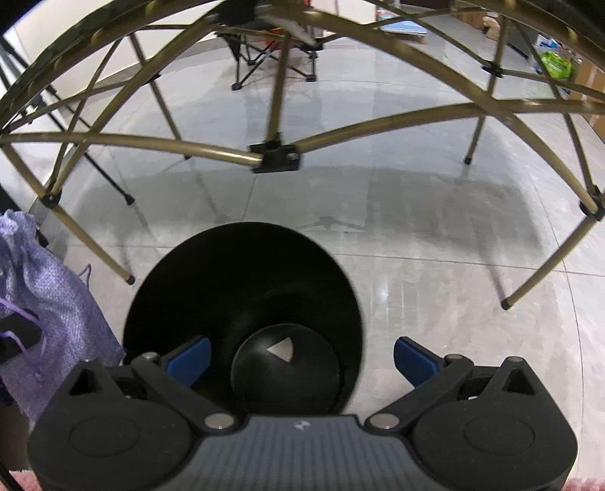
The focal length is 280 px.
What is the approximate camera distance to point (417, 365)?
10.4cm

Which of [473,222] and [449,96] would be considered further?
[449,96]

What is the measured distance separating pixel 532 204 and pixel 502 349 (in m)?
0.446

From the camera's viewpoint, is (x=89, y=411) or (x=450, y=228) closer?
(x=89, y=411)

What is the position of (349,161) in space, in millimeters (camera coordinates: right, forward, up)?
(119, 678, 290)

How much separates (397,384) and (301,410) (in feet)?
0.543

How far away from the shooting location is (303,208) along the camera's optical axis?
0.619m

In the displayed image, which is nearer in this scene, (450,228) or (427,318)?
(427,318)

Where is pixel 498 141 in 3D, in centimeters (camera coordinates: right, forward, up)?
(64.8, 69.3, 43.9)

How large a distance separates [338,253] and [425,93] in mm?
815

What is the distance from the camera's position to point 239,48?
0.894 meters

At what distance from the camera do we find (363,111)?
0.790 meters

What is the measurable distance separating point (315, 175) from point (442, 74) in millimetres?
539

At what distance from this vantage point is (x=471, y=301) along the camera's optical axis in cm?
47.8

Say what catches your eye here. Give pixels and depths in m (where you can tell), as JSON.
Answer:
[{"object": "bin", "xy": [242, 272], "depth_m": 0.333}, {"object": "pouch", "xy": [49, 295]}, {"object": "small pale scrap", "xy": [282, 348], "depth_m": 0.468}]

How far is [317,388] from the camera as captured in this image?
0.432 meters

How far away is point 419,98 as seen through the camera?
826 millimetres

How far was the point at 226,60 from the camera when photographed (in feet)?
3.925
